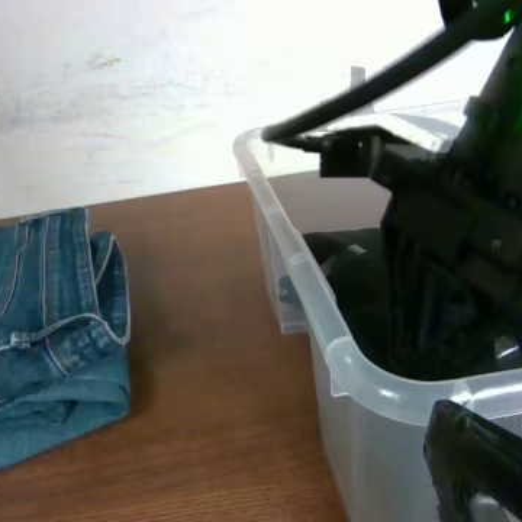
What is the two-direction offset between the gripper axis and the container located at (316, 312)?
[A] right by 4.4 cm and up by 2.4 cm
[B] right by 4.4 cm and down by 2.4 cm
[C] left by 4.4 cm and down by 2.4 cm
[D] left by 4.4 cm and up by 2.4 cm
B
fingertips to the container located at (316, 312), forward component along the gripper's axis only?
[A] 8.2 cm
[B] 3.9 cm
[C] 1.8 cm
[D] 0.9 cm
A
